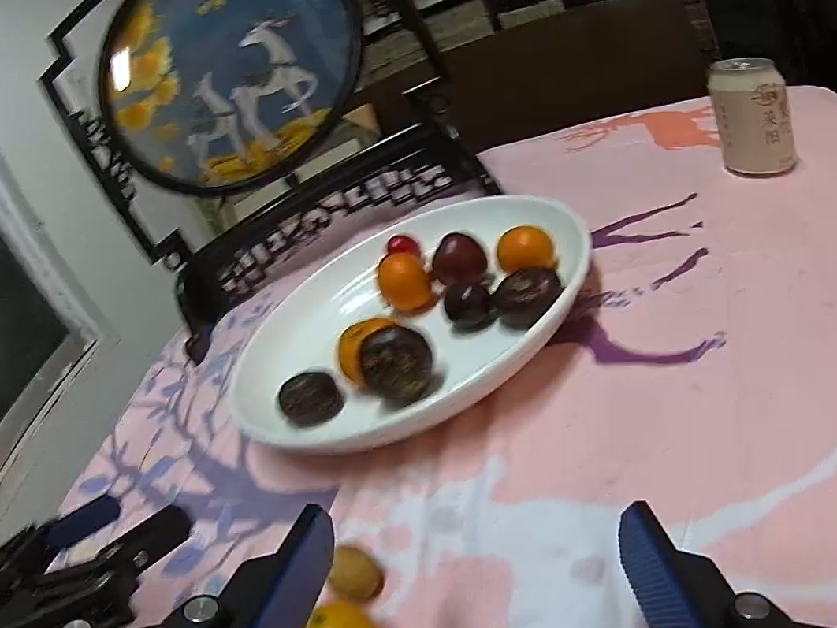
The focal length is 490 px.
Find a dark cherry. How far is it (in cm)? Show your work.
Pixel: (523, 295)
Edges: (501, 318), (550, 269)
Apparent size = sqrt((550 - 501)**2 + (318 - 269)**2) = 69 px
Real size ~ 3.8 cm
Distance = focal length * real size / apparent size = 490 * 3.8 / 69 = 27.0 cm
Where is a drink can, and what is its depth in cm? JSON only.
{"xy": [746, 89], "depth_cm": 26.4}
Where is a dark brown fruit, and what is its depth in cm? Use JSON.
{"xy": [309, 399], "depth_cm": 26.4}
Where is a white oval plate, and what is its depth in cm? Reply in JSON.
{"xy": [295, 338], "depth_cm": 36.2}
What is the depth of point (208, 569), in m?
0.235
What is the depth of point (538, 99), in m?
0.991
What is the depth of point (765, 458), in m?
0.161
